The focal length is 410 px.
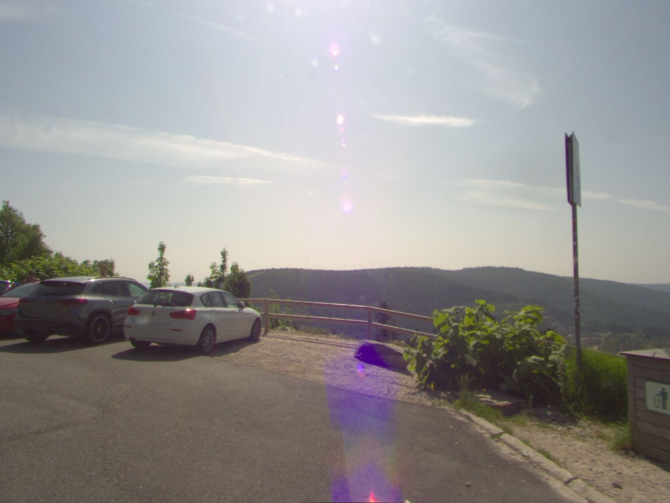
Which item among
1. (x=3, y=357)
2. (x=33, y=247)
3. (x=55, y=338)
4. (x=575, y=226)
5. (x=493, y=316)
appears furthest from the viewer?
(x=33, y=247)

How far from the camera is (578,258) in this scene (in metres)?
5.36

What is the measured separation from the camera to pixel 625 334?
549 centimetres

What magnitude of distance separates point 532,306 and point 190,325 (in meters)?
6.61

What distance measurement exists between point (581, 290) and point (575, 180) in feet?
4.61

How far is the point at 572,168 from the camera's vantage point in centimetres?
541

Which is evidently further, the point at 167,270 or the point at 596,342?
the point at 167,270

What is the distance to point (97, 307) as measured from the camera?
32.4 ft

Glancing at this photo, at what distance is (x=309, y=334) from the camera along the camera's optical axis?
13012mm

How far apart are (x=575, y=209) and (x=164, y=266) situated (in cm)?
2206

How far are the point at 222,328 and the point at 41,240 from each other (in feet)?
78.5

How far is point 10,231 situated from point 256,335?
37412 millimetres

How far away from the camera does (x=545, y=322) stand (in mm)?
6465

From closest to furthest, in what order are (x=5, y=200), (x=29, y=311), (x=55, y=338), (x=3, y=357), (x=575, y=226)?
(x=575, y=226) < (x=3, y=357) < (x=29, y=311) < (x=55, y=338) < (x=5, y=200)

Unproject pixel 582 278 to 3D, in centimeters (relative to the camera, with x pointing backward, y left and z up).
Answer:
(-533, -328, -35)

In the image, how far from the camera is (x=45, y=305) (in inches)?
376

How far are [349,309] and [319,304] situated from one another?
1.00 m

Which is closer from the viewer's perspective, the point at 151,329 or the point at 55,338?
the point at 151,329

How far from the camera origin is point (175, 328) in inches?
336

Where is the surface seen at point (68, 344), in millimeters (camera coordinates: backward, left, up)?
(-9818, 6227, -2091)

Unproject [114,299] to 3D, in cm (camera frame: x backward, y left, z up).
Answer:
(-1049, 551, -116)

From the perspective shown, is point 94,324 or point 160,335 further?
point 94,324

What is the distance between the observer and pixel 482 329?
6.56m
